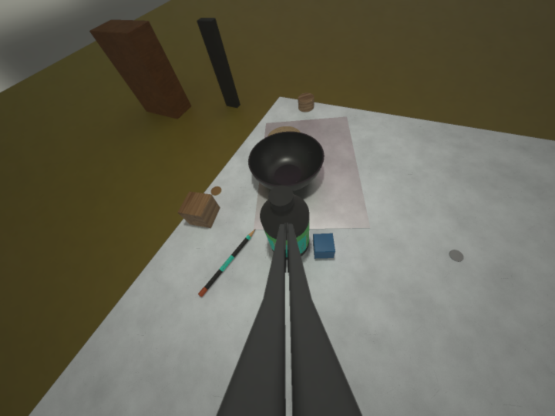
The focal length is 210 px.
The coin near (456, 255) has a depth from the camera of 318 millimeters.
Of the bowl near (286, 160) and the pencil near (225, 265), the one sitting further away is the bowl.
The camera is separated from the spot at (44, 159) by 1819 millimeters.
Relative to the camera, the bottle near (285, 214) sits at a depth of 255 millimeters.
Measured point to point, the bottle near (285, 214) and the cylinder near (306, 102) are 397 millimeters apart.
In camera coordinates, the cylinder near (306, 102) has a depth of 532 millimeters.
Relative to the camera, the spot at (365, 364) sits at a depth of 265 millimeters.
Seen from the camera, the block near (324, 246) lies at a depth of 322 millimeters.
